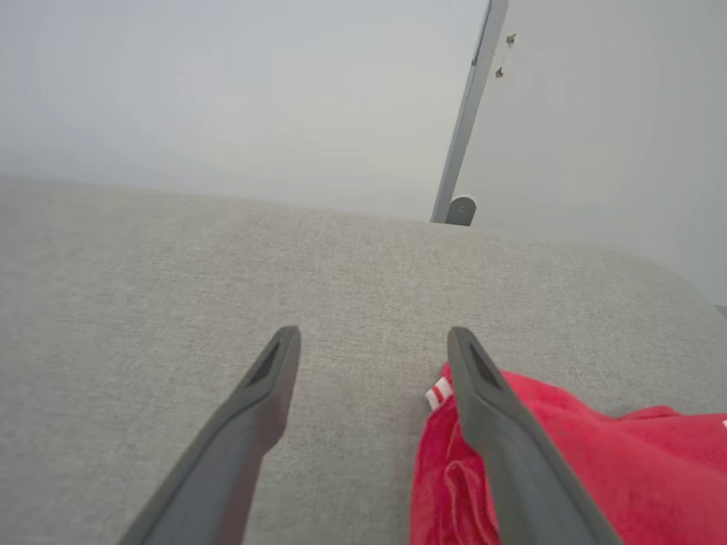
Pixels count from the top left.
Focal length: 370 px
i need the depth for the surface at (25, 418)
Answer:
It's 0.184 meters away.
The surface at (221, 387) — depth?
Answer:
0.208 meters.
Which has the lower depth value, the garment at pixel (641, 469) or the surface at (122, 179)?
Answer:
The garment at pixel (641, 469) is closest.
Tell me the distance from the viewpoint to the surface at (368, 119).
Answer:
The depth is 0.471 meters.
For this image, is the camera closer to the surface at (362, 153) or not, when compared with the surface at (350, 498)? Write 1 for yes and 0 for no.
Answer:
0
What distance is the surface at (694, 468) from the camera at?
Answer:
Roughly 0.151 meters.
